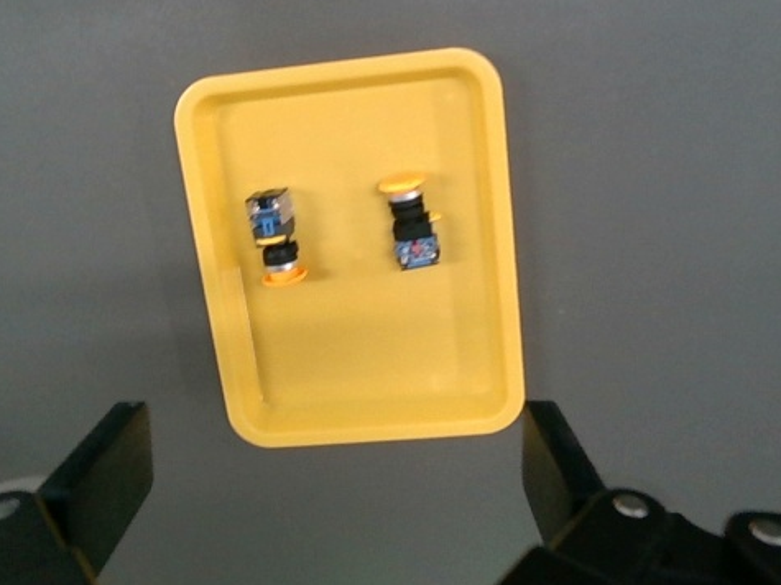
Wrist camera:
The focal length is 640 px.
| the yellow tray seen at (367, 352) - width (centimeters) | 26.4 |
